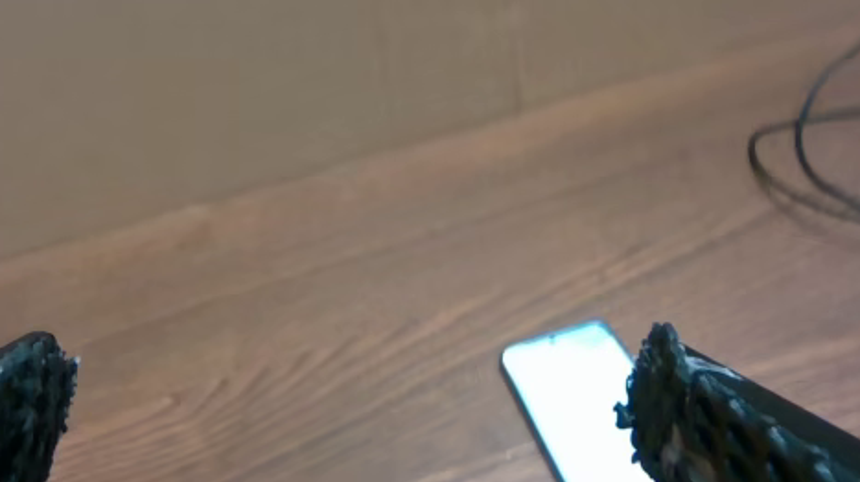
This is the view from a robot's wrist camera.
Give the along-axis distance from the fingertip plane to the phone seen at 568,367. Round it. Still 8 inches.
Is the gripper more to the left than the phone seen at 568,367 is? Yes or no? Yes.
